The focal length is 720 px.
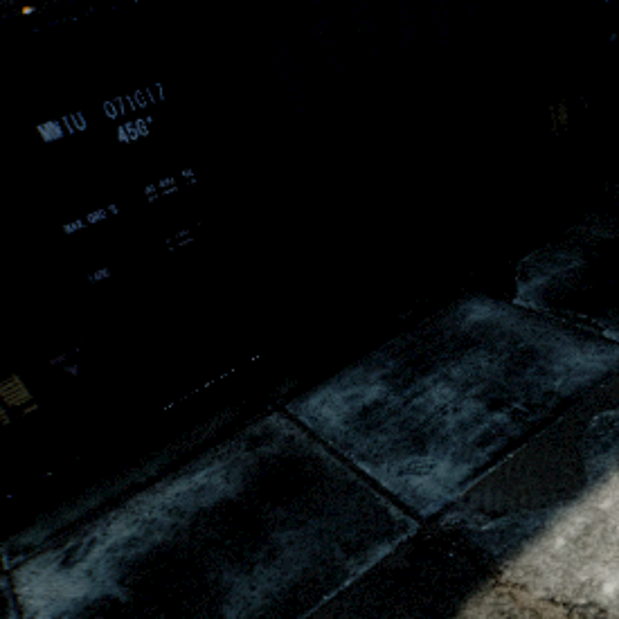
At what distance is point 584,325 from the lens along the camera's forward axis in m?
5.19

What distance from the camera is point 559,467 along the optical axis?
402 centimetres

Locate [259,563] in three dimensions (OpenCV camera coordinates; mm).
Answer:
(-258, 1498, 4217)

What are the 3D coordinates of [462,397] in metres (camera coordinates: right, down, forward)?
(1.10, 0.63, 4.94)

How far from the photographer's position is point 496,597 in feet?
11.2

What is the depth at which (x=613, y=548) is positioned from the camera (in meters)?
3.39

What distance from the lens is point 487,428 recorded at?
4547mm

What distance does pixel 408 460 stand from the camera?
4552 mm

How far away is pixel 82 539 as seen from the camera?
16.5ft

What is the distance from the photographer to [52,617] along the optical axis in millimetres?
4450

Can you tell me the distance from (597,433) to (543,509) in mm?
694

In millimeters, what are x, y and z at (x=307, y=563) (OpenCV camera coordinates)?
(12, 1465, 4080)

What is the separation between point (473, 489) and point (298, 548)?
3.57ft

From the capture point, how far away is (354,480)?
4.57 m
